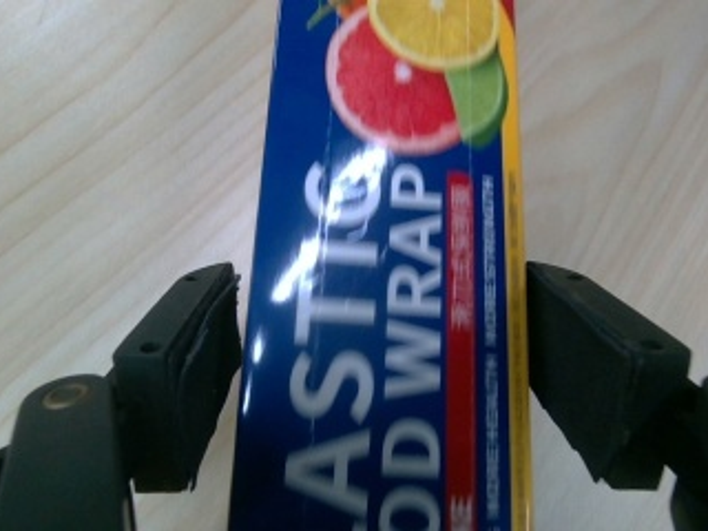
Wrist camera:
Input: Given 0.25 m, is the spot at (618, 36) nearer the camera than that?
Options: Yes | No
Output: Yes
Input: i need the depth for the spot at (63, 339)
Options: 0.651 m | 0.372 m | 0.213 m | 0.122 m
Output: 0.122 m
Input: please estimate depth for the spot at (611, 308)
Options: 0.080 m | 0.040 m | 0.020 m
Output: 0.080 m
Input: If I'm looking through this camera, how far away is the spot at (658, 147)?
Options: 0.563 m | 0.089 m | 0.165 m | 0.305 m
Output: 0.165 m
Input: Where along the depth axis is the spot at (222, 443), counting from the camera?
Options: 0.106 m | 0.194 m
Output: 0.106 m
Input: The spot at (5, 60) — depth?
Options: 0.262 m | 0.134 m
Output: 0.134 m
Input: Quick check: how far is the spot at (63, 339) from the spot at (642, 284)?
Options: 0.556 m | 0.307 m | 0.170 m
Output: 0.170 m
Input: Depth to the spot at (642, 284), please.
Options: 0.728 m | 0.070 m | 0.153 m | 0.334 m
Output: 0.153 m
